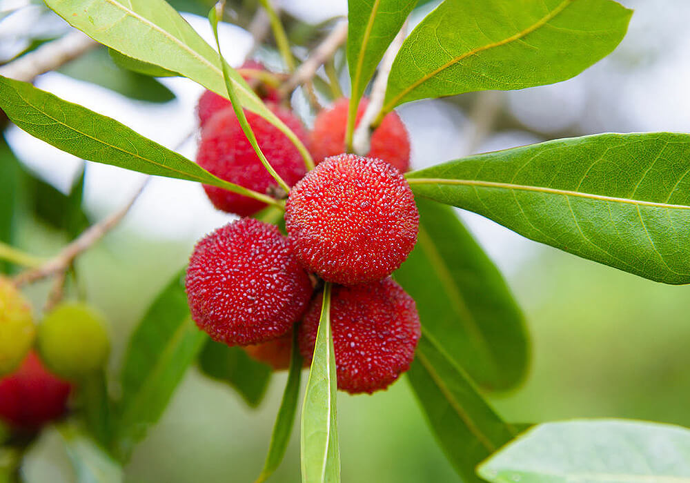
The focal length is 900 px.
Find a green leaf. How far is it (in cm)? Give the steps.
Position in the image: (464, 300)
Opposite edges: (417, 198), (510, 387)
Size in the image = sqrt((510 - 417)^2 + (387 - 198)^2) = 211 px
Actual size ≈ 4.7 cm
Depth = focal length * actual size / size in the image = 900 * 4.7 / 211 = 20.0 cm
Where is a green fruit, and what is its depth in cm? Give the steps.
Position in the image: (74, 340)
Opposite edges: (67, 302), (80, 377)
Size in the image = sqrt((80 - 67)^2 + (377 - 302)^2) = 76 px
Actual size ≈ 1.7 cm
Depth = focal length * actual size / size in the image = 900 * 1.7 / 76 = 20.1 cm
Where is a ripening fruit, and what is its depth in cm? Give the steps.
Position in the image: (352, 219)
Opposite edges: (285, 219), (417, 219)
Size in the image = 417 - 285 = 132 px
Actual size ≈ 2.0 cm
Depth = focal length * actual size / size in the image = 900 * 2.0 / 132 = 13.6 cm
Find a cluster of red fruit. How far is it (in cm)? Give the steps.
Position in the image: (316, 246)
Opposite edges: (252, 64), (357, 392)
Size in the image = sqrt((357 - 252)^2 + (392 - 64)^2) = 344 px
Actual size ≈ 5.3 cm
Depth = focal length * actual size / size in the image = 900 * 5.3 / 344 = 13.9 cm
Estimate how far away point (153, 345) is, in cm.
19.5
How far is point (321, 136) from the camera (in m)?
0.165
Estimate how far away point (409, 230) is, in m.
0.134
